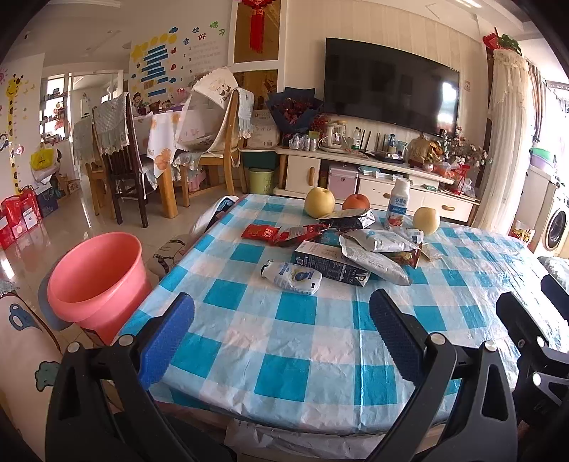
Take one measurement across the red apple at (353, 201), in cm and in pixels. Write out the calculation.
Physical span ≈ 6.8 cm
Edge pixels: (343, 202), (369, 201)
Apparent span = √((369 − 343)² + (202 − 201)²) = 26 px
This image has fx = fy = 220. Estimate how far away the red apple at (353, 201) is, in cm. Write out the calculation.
Distance from the camera = focal length × physical span ÷ apparent span = 220 × 6.8 ÷ 26 = 57.5 cm
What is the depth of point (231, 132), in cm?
136.2
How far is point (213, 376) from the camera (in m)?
0.201
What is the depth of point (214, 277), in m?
0.351
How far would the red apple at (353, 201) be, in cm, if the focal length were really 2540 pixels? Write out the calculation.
Distance from the camera = focal length × physical span ÷ apparent span = 2540 × 6.8 ÷ 26 = 664.3 cm
